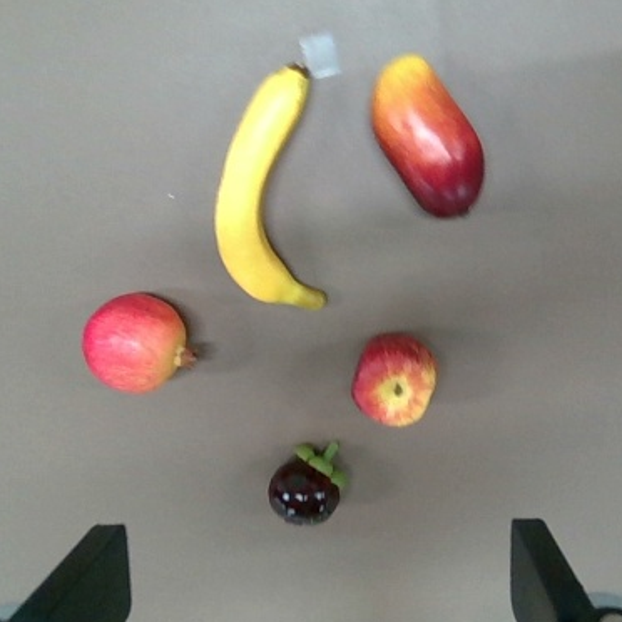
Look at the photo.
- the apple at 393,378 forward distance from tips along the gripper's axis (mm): 332
